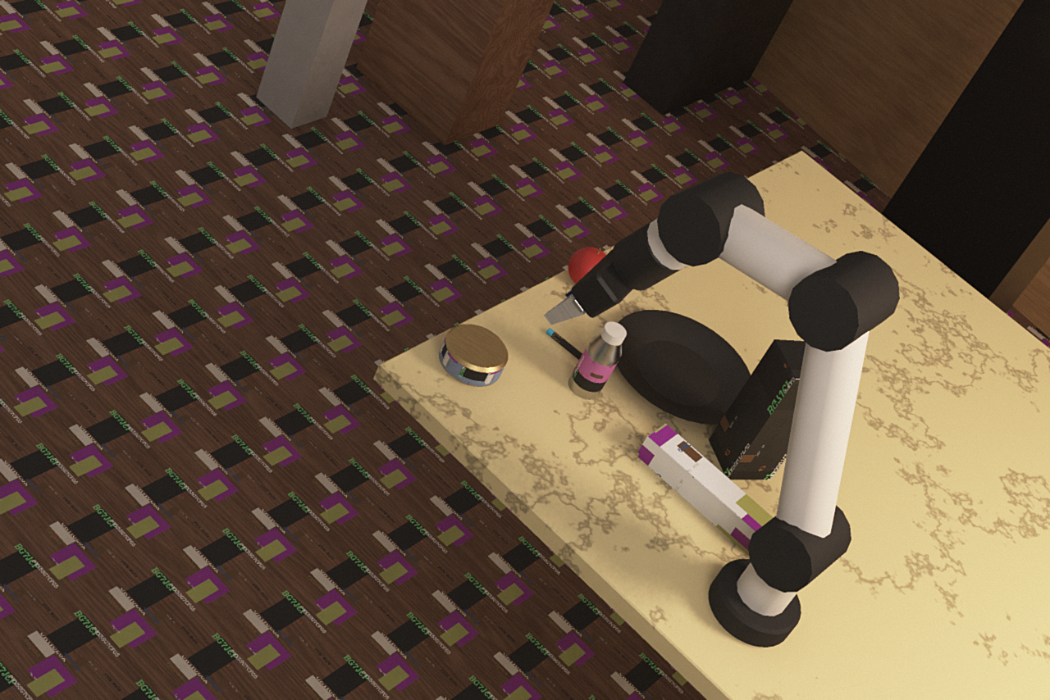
What is the depth value of the can at column 473, row 355? 2.01 metres
If I'm looking through this camera, how far away is the plate at column 681, row 365? 2.20 metres
Find the real distance, not the image one, between the pencil at column 563, row 343 and the can at column 473, row 355. 0.17 metres
